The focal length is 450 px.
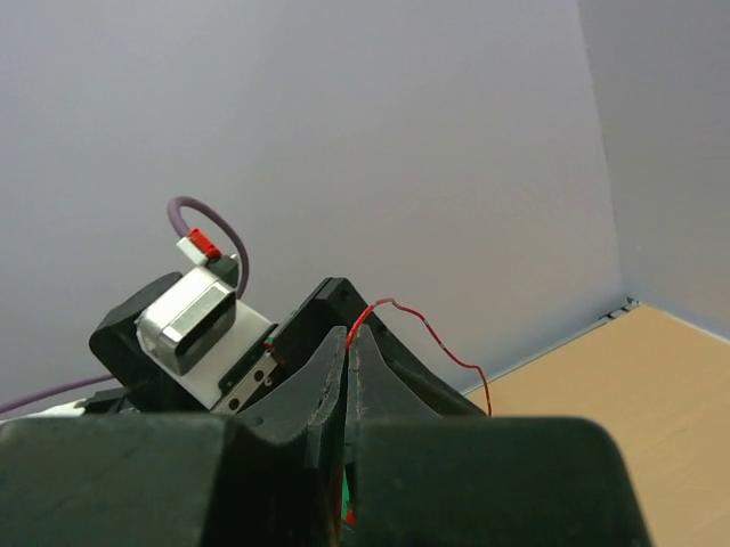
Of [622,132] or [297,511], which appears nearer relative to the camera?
[297,511]

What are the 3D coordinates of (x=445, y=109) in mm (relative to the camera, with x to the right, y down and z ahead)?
(105, -224, 604)

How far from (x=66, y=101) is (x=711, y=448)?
81.0 centimetres

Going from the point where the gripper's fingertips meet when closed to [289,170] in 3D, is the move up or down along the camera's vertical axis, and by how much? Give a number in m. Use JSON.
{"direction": "up", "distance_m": 0.156}

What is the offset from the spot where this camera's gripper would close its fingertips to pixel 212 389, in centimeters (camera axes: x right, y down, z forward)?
(-7.7, 4.1, 9.0)

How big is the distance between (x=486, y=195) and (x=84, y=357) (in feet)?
1.94

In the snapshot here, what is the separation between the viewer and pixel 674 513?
458mm

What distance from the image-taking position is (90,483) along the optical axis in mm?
31

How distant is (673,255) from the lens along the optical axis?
2.152 ft

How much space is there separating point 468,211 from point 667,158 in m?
0.27

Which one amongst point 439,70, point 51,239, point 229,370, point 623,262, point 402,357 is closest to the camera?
point 229,370

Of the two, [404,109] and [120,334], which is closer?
[120,334]

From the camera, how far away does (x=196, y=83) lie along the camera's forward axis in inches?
20.18

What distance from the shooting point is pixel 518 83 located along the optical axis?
618mm

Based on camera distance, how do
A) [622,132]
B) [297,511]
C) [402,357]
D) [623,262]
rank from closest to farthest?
[297,511]
[402,357]
[622,132]
[623,262]

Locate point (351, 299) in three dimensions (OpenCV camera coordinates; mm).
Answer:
(-9, 14, 273)

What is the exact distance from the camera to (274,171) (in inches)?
22.58

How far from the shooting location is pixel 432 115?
603mm

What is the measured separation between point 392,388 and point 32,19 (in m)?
0.57

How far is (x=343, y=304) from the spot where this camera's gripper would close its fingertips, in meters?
0.12

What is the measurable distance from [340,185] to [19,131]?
0.36 m

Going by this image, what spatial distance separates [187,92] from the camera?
51.3 cm

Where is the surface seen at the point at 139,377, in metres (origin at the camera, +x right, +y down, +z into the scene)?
(-0.153, 0.068, 0.301)

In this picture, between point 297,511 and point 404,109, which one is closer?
point 297,511

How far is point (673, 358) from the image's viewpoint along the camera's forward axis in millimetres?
627

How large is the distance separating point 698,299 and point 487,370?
32.8cm

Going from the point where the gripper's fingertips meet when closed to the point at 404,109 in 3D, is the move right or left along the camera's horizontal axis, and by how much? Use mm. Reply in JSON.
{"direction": "right", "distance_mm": 54}
